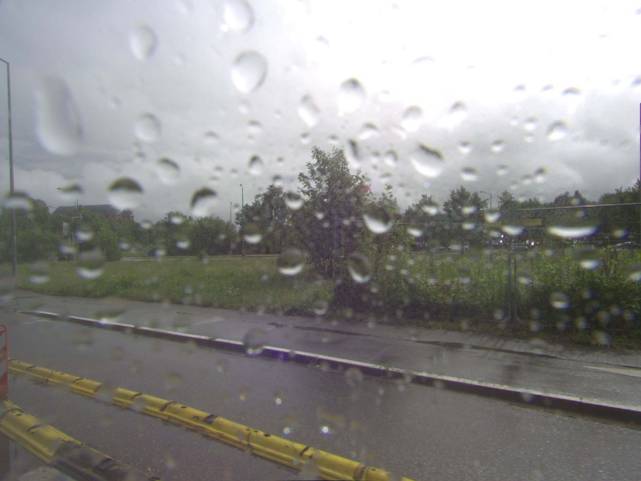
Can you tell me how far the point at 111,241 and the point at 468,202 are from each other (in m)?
48.7

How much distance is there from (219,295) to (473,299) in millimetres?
6247

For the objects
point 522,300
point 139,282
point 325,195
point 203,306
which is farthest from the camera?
point 325,195

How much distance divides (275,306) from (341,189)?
299 inches

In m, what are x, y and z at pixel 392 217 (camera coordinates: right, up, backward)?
(1.55, 0.49, -8.45)

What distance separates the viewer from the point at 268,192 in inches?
2182

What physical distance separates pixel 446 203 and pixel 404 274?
2352 inches

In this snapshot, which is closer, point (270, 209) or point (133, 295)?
point (133, 295)

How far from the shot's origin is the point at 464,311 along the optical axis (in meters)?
7.17

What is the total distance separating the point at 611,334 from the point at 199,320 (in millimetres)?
7106

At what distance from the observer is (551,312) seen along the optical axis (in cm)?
651

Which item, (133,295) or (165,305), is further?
(133,295)

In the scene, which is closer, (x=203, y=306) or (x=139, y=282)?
(x=203, y=306)

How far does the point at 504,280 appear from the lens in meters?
6.65

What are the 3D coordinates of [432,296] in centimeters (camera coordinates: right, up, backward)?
(210, -101, -735)

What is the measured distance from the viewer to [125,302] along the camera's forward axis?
34.9 feet

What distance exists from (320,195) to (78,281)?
33.1 ft

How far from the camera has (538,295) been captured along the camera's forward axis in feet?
21.0

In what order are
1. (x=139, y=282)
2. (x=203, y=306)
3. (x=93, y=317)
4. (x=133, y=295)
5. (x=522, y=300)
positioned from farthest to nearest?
1. (x=139, y=282)
2. (x=133, y=295)
3. (x=203, y=306)
4. (x=93, y=317)
5. (x=522, y=300)

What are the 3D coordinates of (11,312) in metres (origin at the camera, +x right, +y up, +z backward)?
(-3.05, -0.69, -3.88)

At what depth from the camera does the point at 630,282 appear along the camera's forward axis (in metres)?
5.76

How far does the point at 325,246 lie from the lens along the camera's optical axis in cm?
1520

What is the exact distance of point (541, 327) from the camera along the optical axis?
6.38m
